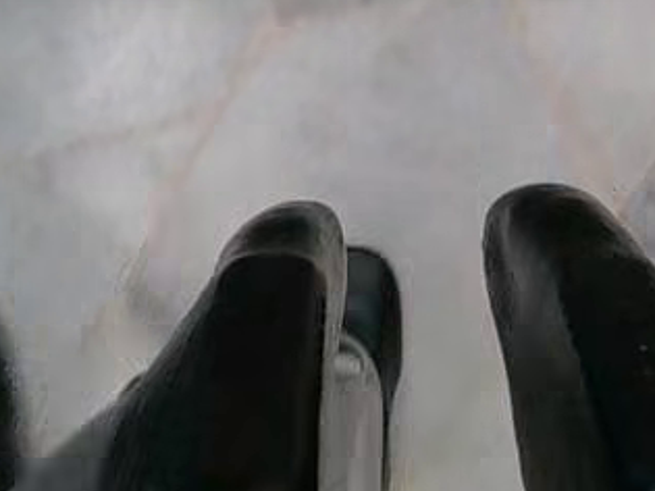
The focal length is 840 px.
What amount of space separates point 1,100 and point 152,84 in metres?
0.120

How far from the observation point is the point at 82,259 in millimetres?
652

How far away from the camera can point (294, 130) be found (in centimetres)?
63.4

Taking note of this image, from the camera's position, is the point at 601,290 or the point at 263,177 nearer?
the point at 601,290

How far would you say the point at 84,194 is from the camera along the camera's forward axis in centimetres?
64.9

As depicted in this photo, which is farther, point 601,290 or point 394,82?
point 394,82

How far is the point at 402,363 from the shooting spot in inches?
25.24

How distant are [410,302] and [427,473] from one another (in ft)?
0.418

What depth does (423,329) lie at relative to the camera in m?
0.637

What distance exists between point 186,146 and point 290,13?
0.129 m

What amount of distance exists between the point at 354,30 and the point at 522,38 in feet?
0.419

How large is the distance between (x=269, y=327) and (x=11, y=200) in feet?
2.077

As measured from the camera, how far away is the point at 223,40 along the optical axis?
633 millimetres

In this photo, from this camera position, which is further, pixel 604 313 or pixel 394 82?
pixel 394 82

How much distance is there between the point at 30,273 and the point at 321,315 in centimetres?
62.6

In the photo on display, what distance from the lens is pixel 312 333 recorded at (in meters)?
0.070

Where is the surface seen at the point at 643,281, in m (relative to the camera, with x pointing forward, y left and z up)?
(0.075, -0.028, -0.003)

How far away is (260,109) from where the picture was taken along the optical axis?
63.5cm

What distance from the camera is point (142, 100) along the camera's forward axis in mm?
641

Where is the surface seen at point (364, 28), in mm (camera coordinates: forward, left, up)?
(626, -28, 166)

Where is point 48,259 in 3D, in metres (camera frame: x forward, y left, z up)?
(0.654, 0.214, -0.009)
